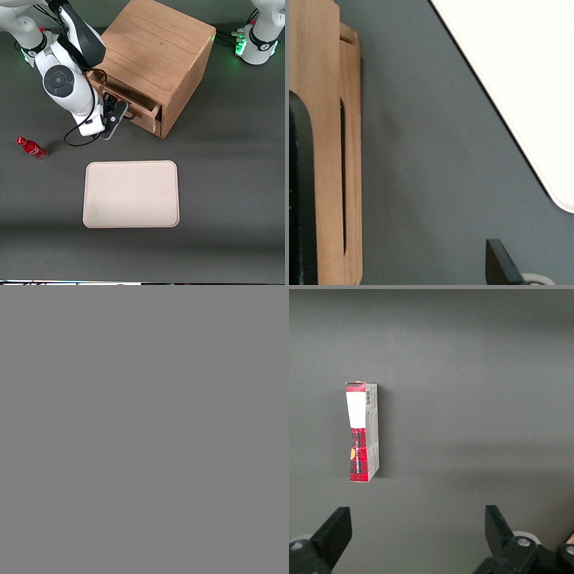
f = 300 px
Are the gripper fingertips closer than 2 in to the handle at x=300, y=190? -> No
